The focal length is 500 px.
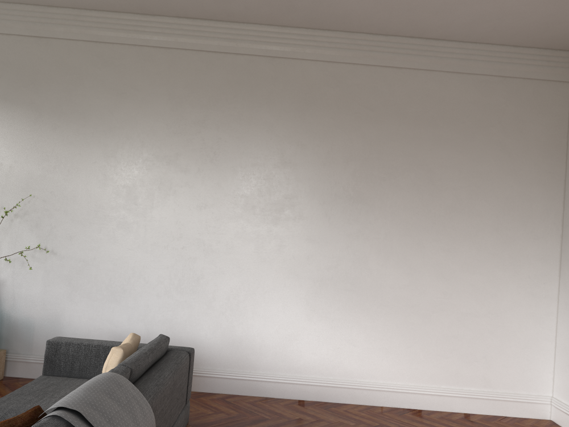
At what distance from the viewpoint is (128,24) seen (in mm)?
5550

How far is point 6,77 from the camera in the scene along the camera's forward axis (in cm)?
553

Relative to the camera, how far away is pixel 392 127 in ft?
18.1

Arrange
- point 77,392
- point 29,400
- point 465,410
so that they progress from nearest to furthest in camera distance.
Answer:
point 77,392, point 29,400, point 465,410

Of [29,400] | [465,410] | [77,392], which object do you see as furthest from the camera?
[465,410]

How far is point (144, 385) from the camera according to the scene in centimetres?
316

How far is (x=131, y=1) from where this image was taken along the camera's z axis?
17.4ft

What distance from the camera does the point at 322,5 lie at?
5.03 metres

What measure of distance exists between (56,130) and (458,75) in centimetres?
442

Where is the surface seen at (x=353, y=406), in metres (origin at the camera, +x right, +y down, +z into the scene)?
(0.72, 2.01, 5.21)

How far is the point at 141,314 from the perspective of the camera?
17.6 ft

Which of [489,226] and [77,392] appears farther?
[489,226]

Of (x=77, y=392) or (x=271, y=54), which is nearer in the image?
(x=77, y=392)

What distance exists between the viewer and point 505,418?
521 centimetres

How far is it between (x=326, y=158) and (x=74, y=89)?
9.33 feet

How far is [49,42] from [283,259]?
3471 mm

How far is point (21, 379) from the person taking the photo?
17.1 ft

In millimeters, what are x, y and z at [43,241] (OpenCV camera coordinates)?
(-2581, 296, 5409)

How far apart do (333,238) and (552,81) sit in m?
2.97

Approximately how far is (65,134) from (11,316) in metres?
2.03

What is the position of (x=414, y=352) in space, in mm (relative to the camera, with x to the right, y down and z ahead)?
(1391, 1483, 5357)

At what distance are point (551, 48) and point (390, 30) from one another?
179 centimetres

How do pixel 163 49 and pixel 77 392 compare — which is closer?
pixel 77 392
